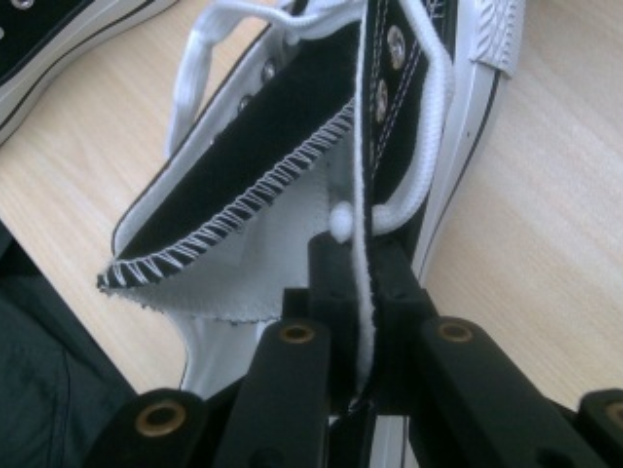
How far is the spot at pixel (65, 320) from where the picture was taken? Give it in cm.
31.8 centimeters from the camera.
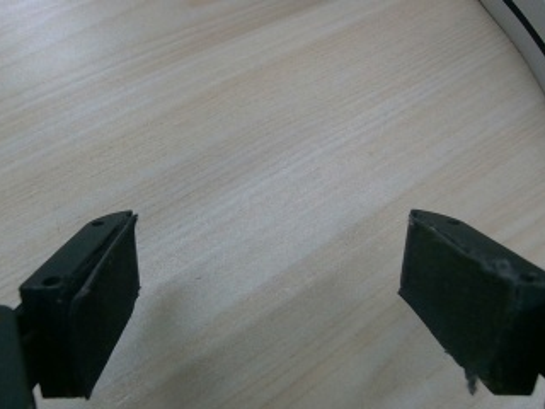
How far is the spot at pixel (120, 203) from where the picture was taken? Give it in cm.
14.4 centimeters from the camera.
